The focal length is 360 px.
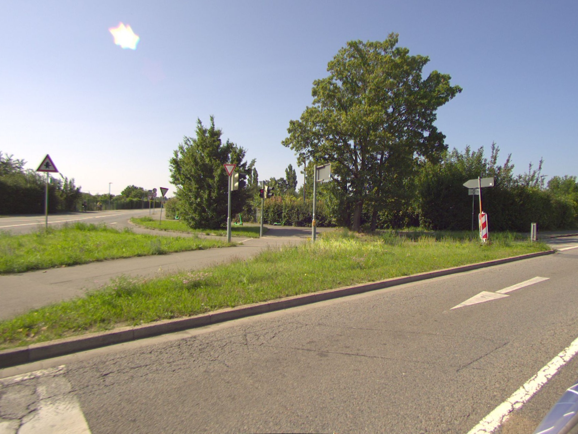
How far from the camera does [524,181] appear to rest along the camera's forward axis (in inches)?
1164

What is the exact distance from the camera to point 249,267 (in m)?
8.13

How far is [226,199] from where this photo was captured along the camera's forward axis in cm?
2730

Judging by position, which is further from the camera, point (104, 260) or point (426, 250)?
point (426, 250)

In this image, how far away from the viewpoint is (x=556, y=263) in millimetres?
11333

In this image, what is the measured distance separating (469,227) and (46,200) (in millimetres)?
47223

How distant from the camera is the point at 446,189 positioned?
2761 cm

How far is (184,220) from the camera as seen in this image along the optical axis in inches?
998

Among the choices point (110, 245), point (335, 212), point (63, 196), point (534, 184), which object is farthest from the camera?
point (63, 196)

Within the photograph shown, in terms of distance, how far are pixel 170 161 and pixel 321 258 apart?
59.8 feet

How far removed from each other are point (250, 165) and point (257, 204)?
553 inches

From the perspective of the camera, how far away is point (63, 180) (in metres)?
52.4

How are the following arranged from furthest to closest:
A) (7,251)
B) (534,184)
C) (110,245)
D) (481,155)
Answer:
1. (534,184)
2. (481,155)
3. (110,245)
4. (7,251)

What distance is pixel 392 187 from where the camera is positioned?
22194 mm

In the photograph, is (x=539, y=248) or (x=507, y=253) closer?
(x=507, y=253)

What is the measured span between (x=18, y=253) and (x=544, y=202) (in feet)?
124

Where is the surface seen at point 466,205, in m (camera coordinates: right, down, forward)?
(14.17, -0.89, 28.48)

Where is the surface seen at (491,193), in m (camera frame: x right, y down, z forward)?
(15.94, -1.78, 28.19)

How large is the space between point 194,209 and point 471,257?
17.9 m

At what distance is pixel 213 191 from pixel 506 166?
2200 centimetres

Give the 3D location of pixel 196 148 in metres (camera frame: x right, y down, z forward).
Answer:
(-6.60, -4.72, 25.60)

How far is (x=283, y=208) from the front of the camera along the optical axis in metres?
31.8

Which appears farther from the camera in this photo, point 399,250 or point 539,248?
point 539,248
